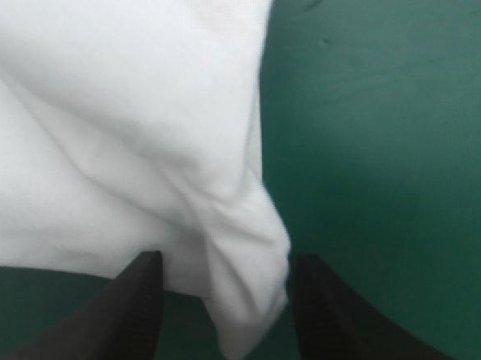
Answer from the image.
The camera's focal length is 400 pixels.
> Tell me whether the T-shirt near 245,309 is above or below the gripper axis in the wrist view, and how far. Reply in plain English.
Looks like 0.002m down.
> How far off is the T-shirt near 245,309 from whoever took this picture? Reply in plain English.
It's 0.114m away.
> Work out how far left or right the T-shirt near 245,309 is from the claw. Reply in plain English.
Maybe 0.005m to the right.
